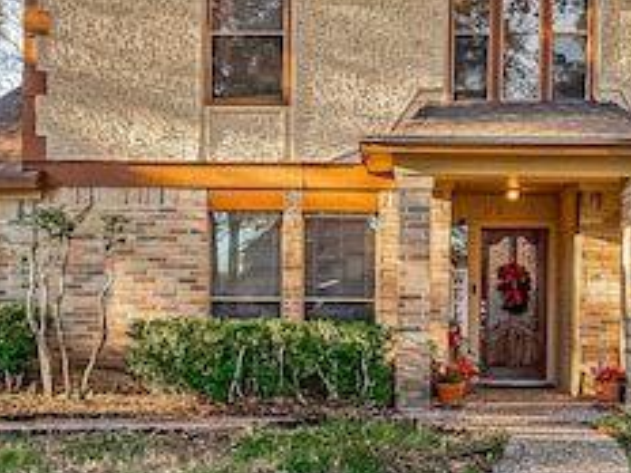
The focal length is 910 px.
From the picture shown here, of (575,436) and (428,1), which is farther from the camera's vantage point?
(428,1)

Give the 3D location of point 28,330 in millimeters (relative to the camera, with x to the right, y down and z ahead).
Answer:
(-3261, 1056, 11645)

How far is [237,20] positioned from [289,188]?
220cm

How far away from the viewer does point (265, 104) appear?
37.1 ft

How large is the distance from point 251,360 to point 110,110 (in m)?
3.69

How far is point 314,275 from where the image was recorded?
11.3 meters

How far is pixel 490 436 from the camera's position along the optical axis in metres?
8.49

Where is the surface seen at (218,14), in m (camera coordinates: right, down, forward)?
(-1.15, -2.76, 11.46)

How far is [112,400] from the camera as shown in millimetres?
11068

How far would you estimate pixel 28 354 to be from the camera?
11.7 m

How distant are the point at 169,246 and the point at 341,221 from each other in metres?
2.09

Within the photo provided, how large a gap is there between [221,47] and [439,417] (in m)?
5.27

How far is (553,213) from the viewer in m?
11.4

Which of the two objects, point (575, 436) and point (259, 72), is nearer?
point (575, 436)

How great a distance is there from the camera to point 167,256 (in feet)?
38.0

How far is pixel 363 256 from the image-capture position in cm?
1122

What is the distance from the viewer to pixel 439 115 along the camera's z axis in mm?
10411

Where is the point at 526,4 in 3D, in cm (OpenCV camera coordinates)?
(254, -283, 1059)

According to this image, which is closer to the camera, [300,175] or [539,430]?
[539,430]

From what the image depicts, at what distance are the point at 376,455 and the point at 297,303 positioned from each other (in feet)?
12.9

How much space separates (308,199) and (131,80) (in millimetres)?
2644
